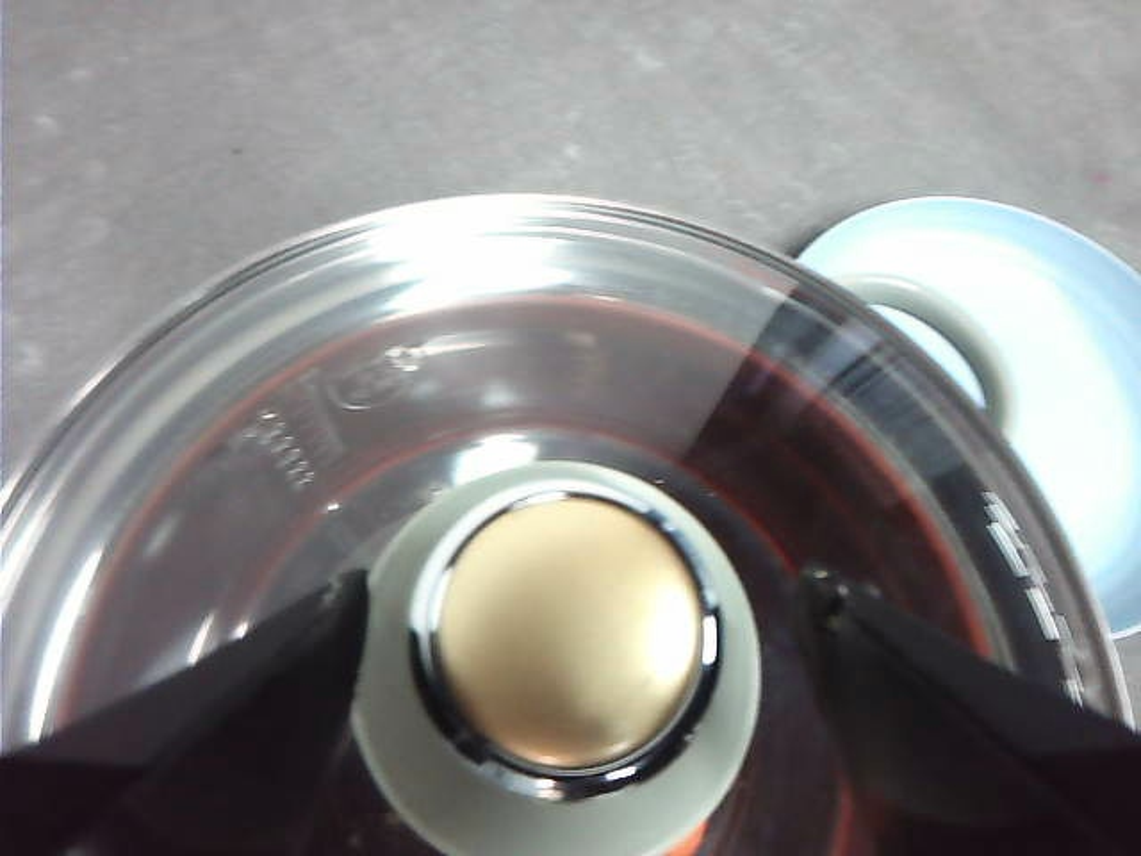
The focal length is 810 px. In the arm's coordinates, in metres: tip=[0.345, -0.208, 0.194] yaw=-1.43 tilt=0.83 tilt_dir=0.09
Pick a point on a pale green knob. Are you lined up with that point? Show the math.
Pale green knob: pixel (567, 644)
Spot straight below the gripper: (583, 592)
Offset right in the image ≈ -0.003 m
Offset up in the image ≈ -0.011 m
Image right, in the arm's axes = (cos(yaw), sin(yaw)) = (cos(-1.43), sin(-1.43)) = (0.140, -0.990)
Image up, in the arm's axes = (-sin(yaw), cos(yaw)) = (0.990, 0.140)
Move = offset right * image right + offset up * image up = -0.003 * (0.140, -0.990) + (-0.011) * (0.990, 0.140) = (-0.011, 0.001) m
New position = tip + move = (0.345, -0.208) + (-0.011, 0.001) = (0.334, -0.207) m
Length of the move = sqrt((-0.011)^2 + 0.001^2) = 0.011 m
Lined up (within 0.02 m)? 0.011 < 0.02, so yes
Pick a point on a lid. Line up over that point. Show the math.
Lid: pixel (535, 341)
Spot straight below the gripper: (583, 592)
Offset right in the image ≈ -0.010 m
Offset up in the image ≈ 0.086 m
Image right, in the arm's axes = (cos(yaw), sin(yaw)) = (cos(-1.43), sin(-1.43)) = (0.140, -0.990)
Image up, in the arm's axes = (-sin(yaw), cos(yaw)) = (0.990, 0.140)
Move = offset right * image right + offset up * image up = -0.010 * (0.140, -0.990) + 0.086 * (0.990, 0.140) = (0.084, 0.022) m
New position = tip + move = (0.345, -0.208) + (0.084, 0.022) = (0.429, -0.186) m
Length of the move = sqrt(0.084^2 + 0.022^2) = 0.087 m
Lined up already (within 0.02 m)? 0.087 >= 0.02, so no
